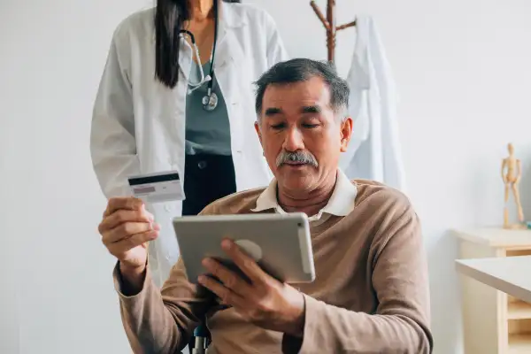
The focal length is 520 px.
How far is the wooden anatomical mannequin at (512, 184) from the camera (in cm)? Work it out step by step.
Endpoints: (509, 143), (514, 228)
Real size ≈ 36.3 cm
Size in pixels = √((514 − 509)² + (228 − 143)²) = 85 px
Depth = focal length × real size ÷ size in pixels = 520 × 36.3 ÷ 85 = 222.1 cm
